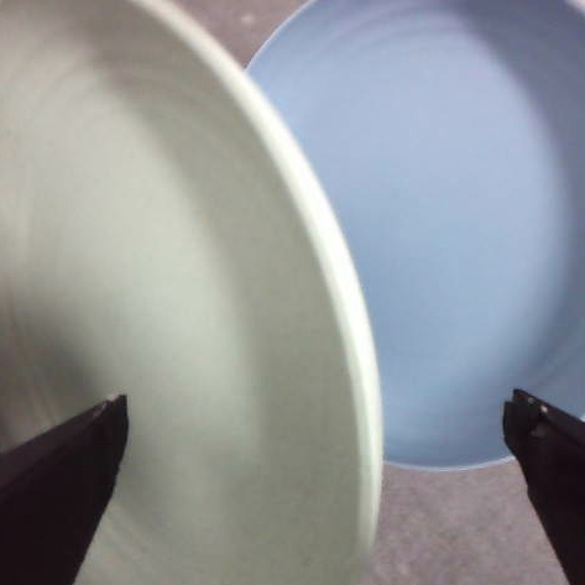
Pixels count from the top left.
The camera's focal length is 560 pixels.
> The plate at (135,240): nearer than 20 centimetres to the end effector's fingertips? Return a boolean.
true
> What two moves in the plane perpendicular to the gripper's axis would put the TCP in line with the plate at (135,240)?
left by 5.7 centimetres, then up by 2.7 centimetres
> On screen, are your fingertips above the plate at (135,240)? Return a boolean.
false
